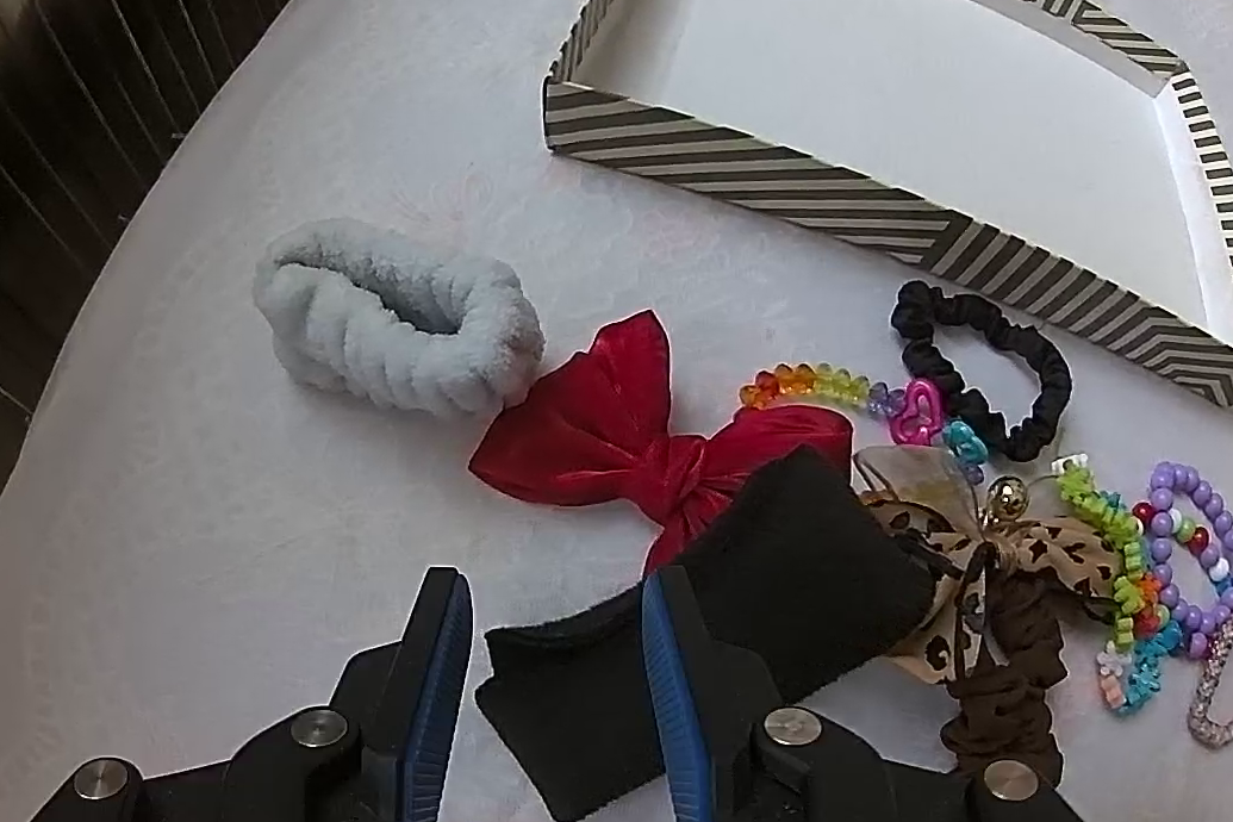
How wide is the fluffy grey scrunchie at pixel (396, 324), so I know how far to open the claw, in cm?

4.4 cm

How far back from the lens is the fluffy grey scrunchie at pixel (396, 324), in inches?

Roughly 7.3 in from the viewpoint.

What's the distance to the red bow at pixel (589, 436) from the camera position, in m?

Looks like 0.204 m.

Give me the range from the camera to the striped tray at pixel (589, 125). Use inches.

The striped tray at pixel (589, 125) sits about 9.6 in away.

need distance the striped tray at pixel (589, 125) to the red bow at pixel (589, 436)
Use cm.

11.3 cm

